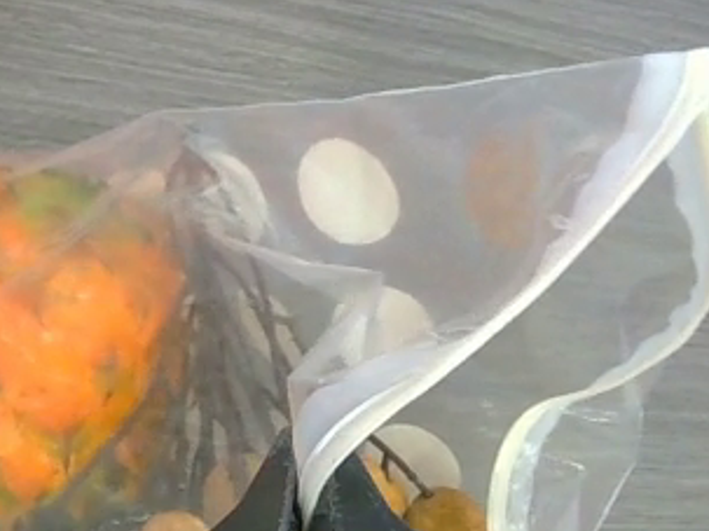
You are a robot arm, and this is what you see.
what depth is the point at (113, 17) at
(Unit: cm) 36.2 centimeters
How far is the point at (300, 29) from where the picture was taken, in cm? 39.1 centimeters
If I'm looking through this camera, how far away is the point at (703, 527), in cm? 40.5 centimeters
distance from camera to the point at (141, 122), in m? 0.355 meters
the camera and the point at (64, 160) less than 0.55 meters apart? Yes
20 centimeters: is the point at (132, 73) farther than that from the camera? Yes
